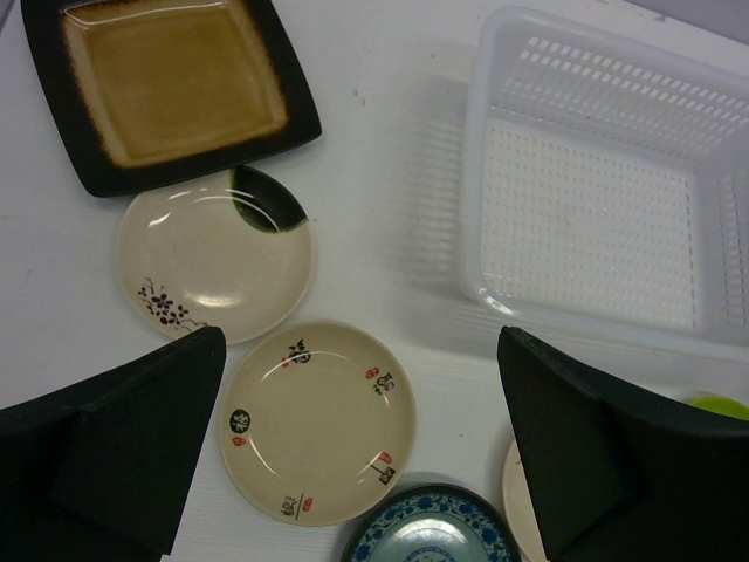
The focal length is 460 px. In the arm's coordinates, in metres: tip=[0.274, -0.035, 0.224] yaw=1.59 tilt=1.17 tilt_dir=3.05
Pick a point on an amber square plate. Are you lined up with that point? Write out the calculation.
Amber square plate: pixel (176, 82)
Spot straight below the gripper: (304, 381)
Gap right in the picture ≈ -0.118 m
Gap up in the picture ≈ 0.247 m
Picture right, in the arm's axes = (cos(yaw), sin(yaw)) = (cos(1.59), sin(1.59)) = (-0.019, 1.000)
Picture up, in the arm's axes = (-sin(yaw), cos(yaw)) = (-1.000, -0.019)
Move = gap right × picture right + gap up × picture up = -0.118 × (-0.019, 1.000) + 0.247 × (-1.000, -0.019) = (-0.245, -0.123) m
Target = tip + move = (0.274, -0.035) + (-0.245, -0.123) = (0.029, -0.158) m
Length of the move = √((-0.245)² + (-0.123)²) = 0.274 m
Lined up (within 0.02 m)? 0.274 ≥ 0.02, so no
